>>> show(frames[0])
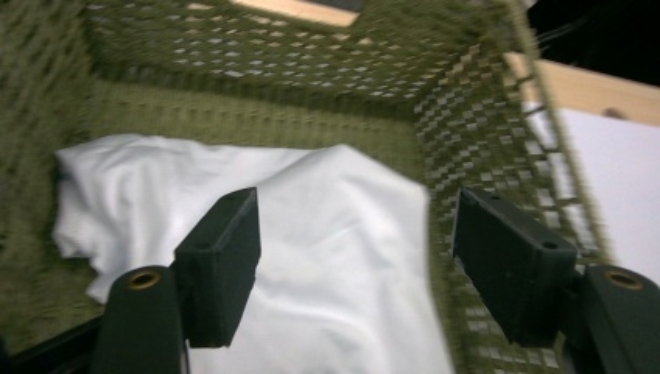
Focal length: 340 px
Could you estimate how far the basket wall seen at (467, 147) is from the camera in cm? 24.0
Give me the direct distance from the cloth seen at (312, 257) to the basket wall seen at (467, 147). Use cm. 13.5
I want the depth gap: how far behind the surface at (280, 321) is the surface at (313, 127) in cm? 7.9
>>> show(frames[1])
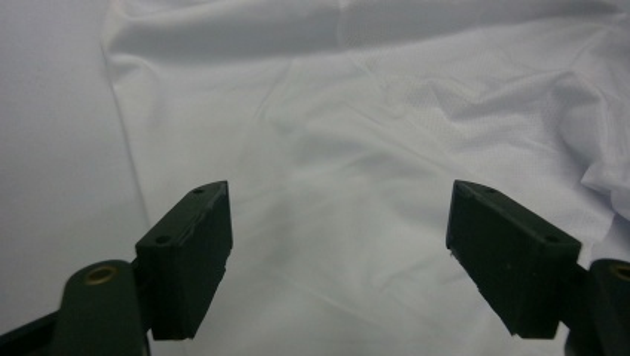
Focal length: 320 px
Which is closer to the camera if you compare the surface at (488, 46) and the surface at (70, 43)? surface at (70, 43)
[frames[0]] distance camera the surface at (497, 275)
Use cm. 8.0
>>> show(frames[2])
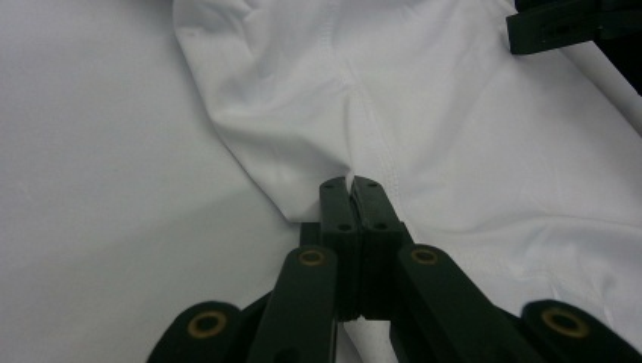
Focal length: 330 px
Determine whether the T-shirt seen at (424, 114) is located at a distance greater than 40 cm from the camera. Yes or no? No.
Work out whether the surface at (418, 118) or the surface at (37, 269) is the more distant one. surface at (418, 118)
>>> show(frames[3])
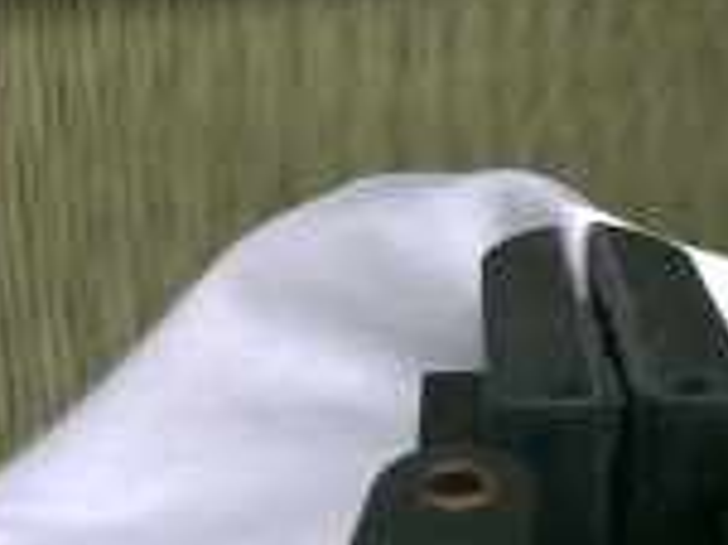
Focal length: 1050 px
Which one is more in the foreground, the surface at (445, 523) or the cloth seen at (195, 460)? surface at (445, 523)
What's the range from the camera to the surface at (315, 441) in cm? 17.6
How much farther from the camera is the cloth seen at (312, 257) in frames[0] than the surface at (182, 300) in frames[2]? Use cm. 10.9
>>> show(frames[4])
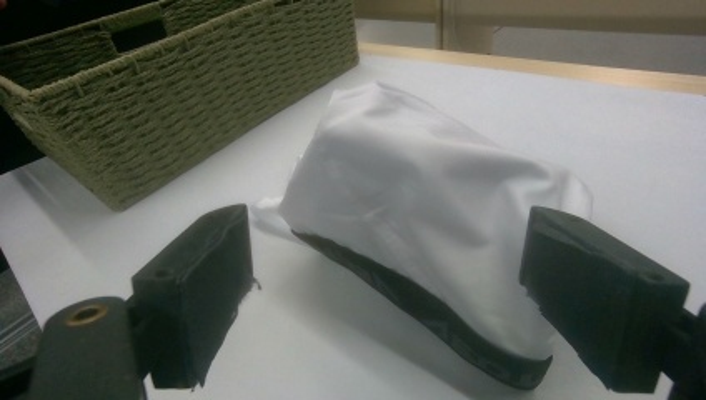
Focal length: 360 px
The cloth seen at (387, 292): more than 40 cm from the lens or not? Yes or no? No.
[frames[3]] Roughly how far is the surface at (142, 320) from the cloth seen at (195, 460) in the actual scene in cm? 2.9
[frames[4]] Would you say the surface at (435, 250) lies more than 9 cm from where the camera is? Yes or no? Yes.
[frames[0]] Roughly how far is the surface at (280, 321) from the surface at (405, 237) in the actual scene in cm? 9.4
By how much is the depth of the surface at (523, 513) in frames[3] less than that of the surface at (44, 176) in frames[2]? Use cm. 2.4
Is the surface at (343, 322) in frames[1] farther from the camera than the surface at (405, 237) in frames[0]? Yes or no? No.
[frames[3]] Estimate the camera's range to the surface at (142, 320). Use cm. 19.3
